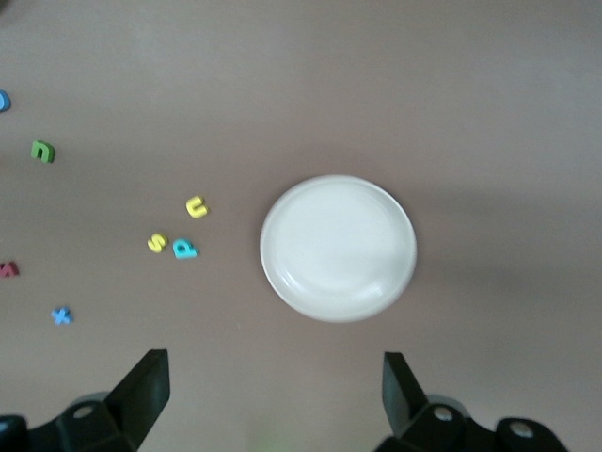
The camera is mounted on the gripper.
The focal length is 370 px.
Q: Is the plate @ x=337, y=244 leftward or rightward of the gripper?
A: right
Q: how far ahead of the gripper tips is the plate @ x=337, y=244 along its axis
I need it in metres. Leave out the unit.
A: 0.322
